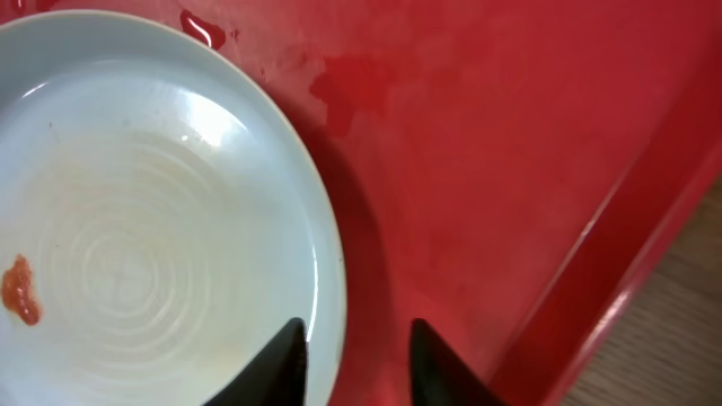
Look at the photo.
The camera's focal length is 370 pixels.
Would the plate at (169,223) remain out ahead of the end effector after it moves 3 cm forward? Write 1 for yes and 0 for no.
1
